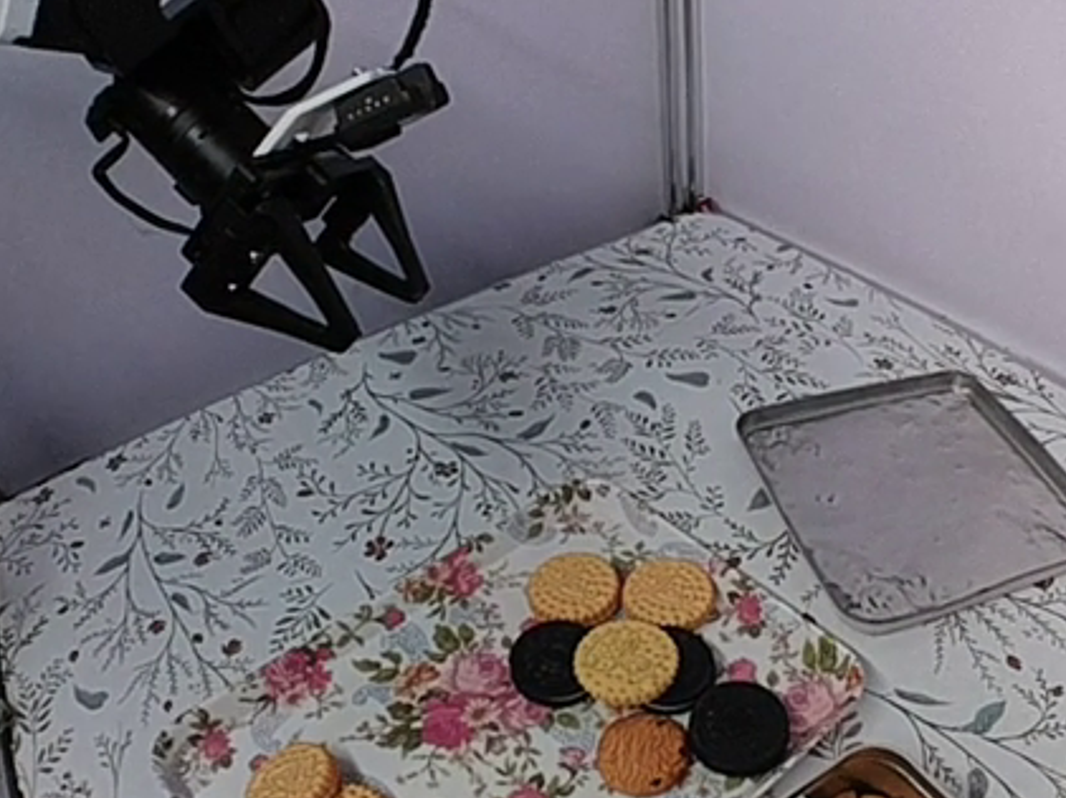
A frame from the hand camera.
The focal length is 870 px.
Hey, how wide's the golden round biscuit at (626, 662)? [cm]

4.6 centimetres

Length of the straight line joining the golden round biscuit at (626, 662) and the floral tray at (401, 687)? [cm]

11.4 centimetres

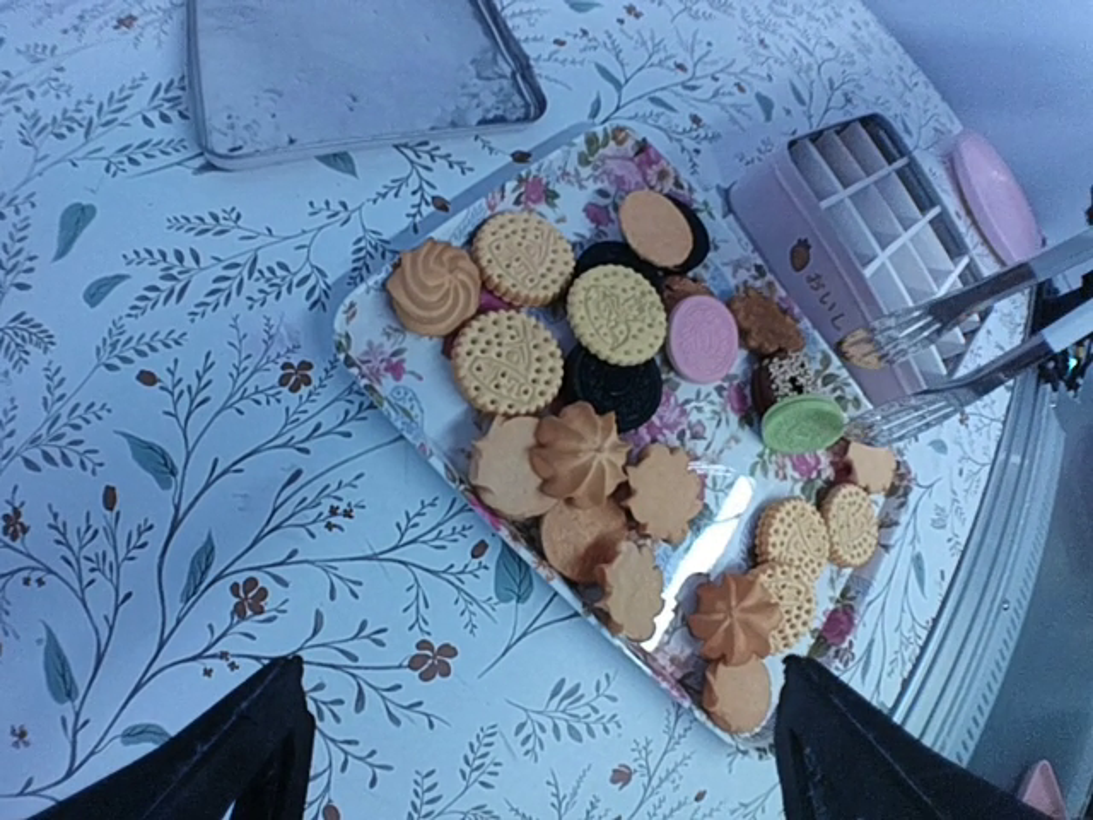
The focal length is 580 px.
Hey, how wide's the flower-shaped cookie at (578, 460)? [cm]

3.6 centimetres

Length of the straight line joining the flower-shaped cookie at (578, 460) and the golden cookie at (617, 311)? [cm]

7.2 centimetres

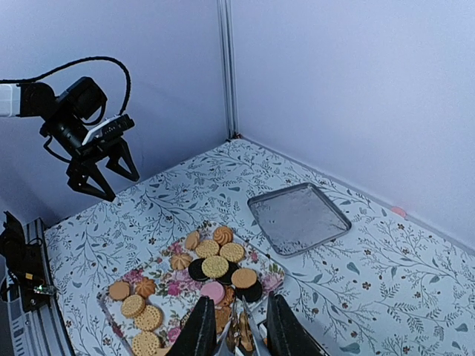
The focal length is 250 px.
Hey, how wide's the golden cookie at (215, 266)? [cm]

4.6 centimetres

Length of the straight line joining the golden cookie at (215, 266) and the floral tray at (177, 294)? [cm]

8.6 centimetres

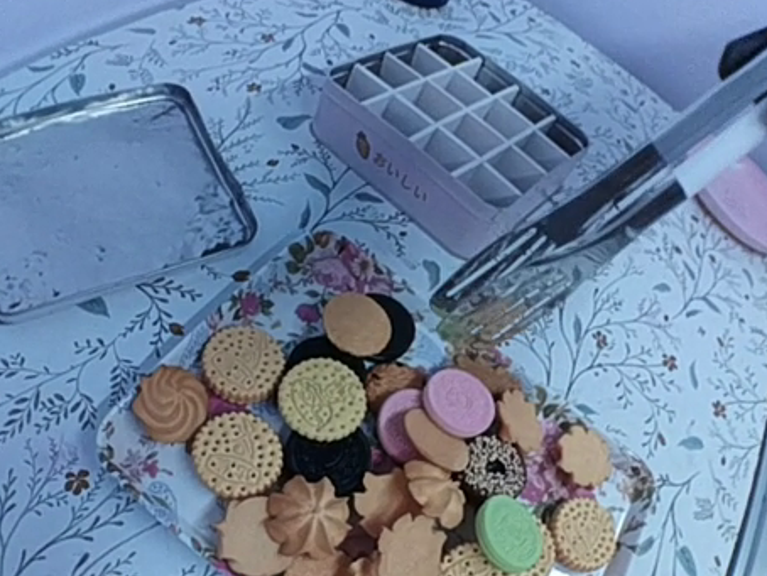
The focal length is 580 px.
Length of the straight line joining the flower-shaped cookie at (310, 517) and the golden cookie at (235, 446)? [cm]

5.6 centimetres

